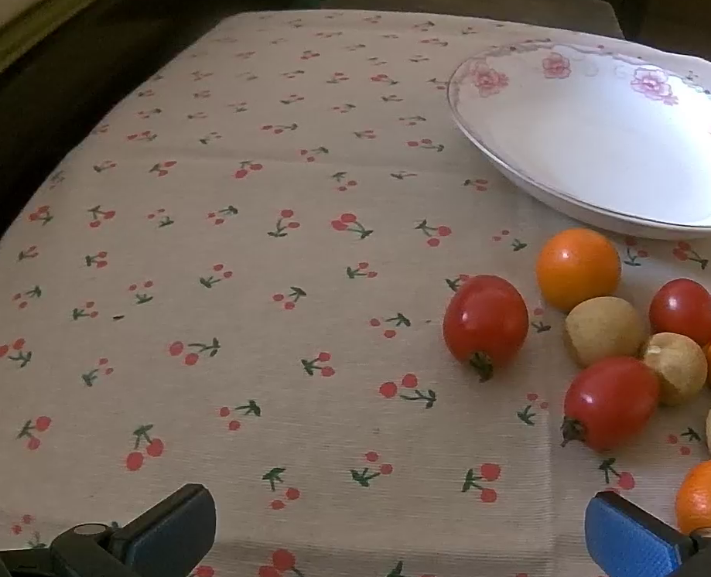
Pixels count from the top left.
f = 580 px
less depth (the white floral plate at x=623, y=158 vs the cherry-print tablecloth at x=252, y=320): the cherry-print tablecloth
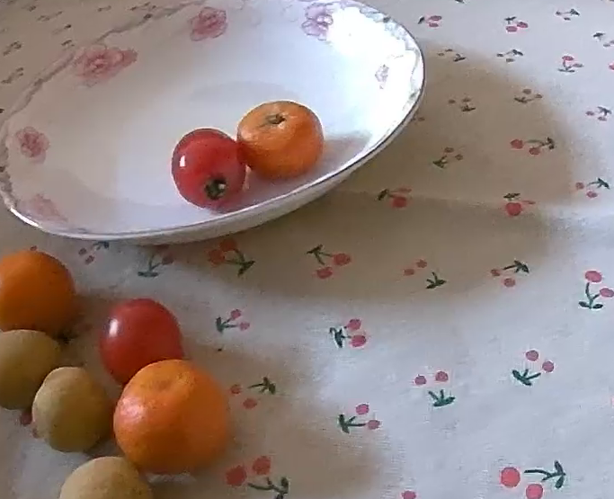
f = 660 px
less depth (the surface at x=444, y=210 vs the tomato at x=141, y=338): the tomato at x=141, y=338
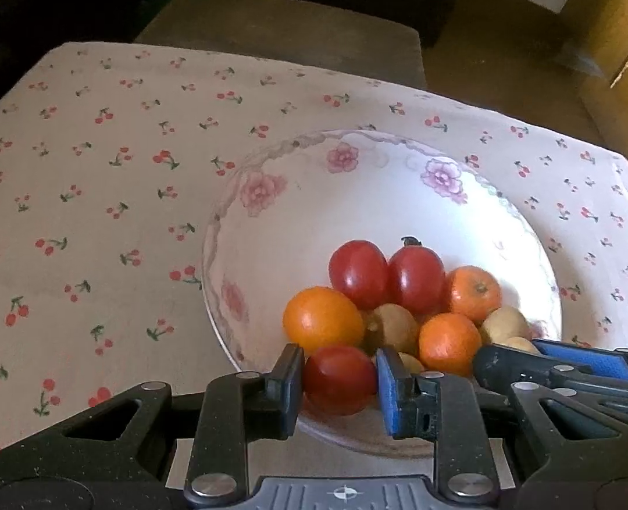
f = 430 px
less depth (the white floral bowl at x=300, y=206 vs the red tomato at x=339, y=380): the red tomato
